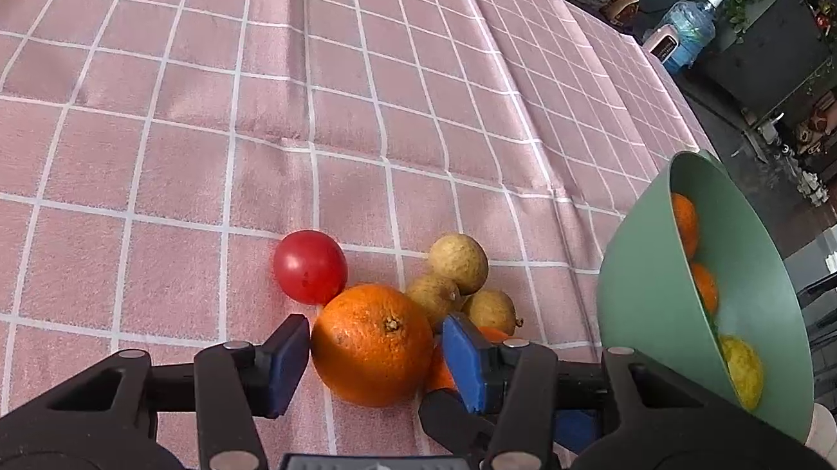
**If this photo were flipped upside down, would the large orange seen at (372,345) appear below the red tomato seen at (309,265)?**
no

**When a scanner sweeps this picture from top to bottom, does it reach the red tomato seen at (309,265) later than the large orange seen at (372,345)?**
no

